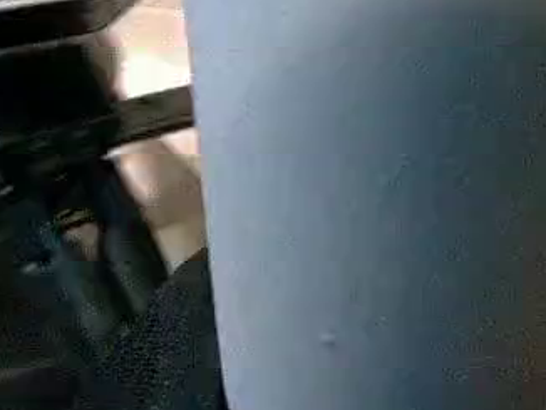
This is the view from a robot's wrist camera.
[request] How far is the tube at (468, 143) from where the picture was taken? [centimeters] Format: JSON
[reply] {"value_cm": 4.7}
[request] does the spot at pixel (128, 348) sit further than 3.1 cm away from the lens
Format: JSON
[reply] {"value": true}
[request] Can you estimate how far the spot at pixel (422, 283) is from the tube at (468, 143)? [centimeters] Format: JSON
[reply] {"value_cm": 1.2}
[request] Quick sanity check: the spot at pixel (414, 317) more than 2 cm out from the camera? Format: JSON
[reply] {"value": true}
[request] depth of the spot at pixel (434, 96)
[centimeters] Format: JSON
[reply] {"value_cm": 4.6}
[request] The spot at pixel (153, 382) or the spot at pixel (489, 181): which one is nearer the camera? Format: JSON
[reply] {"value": "spot at pixel (489, 181)"}
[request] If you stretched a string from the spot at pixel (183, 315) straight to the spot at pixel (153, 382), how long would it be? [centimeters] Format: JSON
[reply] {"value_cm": 1.1}
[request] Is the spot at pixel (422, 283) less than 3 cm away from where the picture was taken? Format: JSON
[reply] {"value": false}
